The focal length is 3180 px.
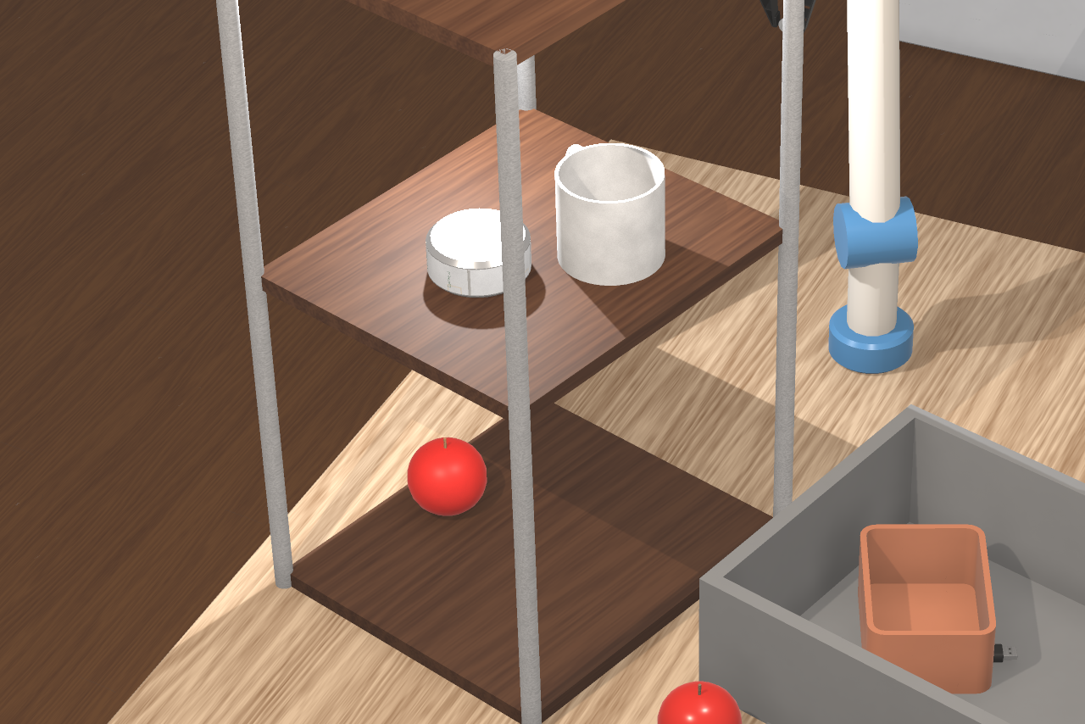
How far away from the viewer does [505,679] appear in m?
2.666

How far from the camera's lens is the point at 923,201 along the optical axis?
14.398 feet

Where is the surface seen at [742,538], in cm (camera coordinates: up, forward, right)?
(-15.6, 280.5, 17.7)

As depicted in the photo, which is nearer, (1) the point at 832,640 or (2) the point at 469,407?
(1) the point at 832,640

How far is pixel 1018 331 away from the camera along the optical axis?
10.060ft

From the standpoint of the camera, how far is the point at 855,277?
297.8 centimetres

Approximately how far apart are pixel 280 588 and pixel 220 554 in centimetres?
104.3

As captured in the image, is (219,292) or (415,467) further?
(219,292)

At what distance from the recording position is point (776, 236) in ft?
8.612

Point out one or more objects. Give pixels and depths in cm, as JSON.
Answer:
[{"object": "mug", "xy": [610, 214], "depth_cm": 252.8}]

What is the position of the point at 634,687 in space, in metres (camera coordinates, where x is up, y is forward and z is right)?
(-0.274, 2.674, 0.077)

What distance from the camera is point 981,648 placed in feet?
8.603

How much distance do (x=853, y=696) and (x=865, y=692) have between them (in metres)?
0.017

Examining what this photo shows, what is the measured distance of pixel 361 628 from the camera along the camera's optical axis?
2.744 m

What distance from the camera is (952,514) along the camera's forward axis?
9.164 feet

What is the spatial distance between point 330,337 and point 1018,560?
157.8 centimetres

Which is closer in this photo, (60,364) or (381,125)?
(60,364)

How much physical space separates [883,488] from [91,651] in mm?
1249
